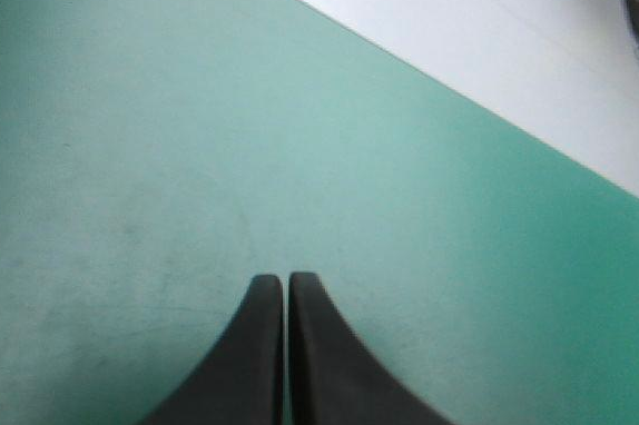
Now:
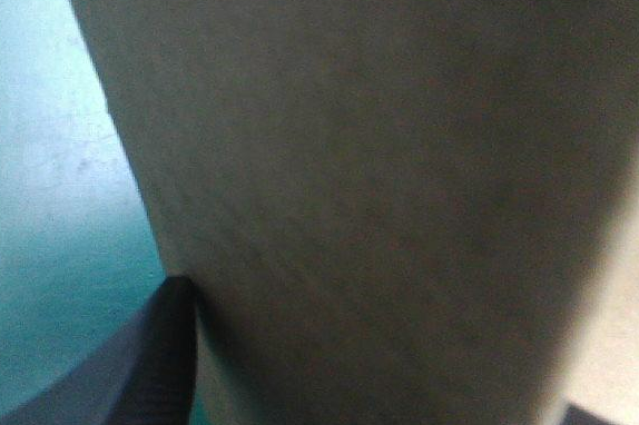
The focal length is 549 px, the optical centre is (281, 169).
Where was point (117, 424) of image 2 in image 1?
on the gripper
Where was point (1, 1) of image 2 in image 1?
[80, 187]
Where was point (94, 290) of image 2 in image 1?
out of view
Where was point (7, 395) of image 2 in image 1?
out of view
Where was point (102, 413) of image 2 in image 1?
on the gripper
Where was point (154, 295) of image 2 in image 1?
on the gripper
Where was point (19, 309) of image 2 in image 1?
out of view
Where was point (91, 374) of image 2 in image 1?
on the gripper
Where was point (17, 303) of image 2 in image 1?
out of view
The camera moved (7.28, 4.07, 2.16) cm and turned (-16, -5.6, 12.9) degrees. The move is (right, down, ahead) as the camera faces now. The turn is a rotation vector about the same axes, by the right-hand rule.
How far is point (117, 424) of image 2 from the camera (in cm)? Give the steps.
In image 1: it moves with the camera, so can't triangulate
Estimated depth ~ 6.7 cm
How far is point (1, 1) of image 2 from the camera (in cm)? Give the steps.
In image 1: (80, 187)
Lens distortion: small
Without the rotation = (80, 187) rotated by (16, 5.6, -12.9) degrees = (127, 73)
Shift in x = 127 - 1 = 126 px
Pixels from centre = 127 - 281 = -154 px
Depth = (focal length * move right - pixels from centre * move ahead) / shift = (549 * 7.28 - (-154) * 2.16) / 126 = (3996.72 - (-332.64)) / 126 = 4329.36 / 126 = 34.4 cm
